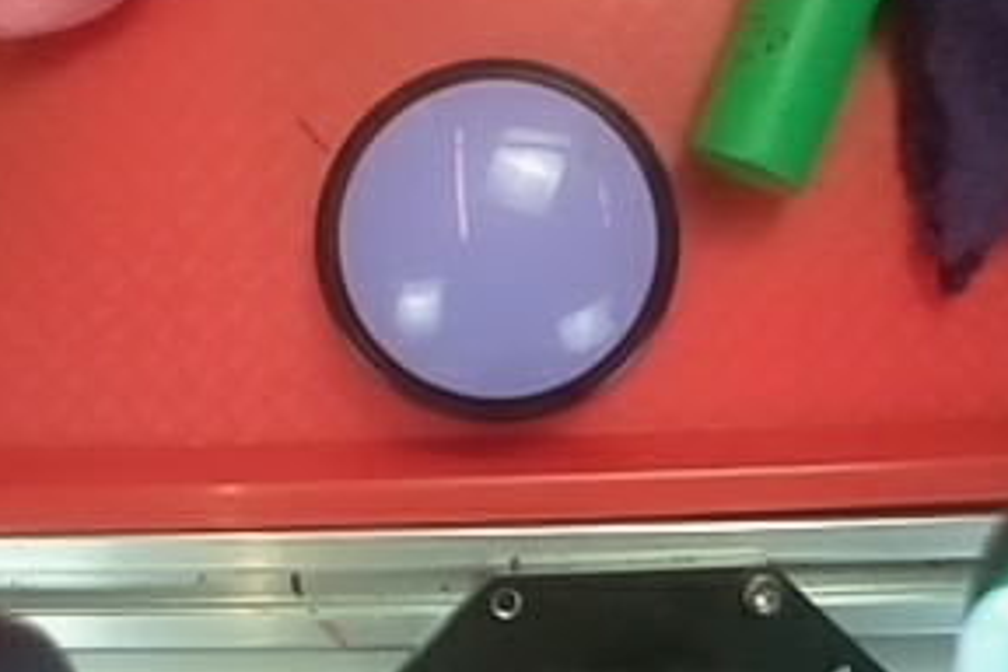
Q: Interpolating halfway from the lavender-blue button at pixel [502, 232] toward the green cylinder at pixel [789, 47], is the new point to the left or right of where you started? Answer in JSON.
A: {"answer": "right"}
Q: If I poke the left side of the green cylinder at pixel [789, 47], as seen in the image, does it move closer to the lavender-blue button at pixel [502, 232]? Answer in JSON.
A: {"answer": "no"}
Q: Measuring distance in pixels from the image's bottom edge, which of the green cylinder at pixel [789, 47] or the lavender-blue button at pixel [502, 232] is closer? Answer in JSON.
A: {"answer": "the lavender-blue button"}
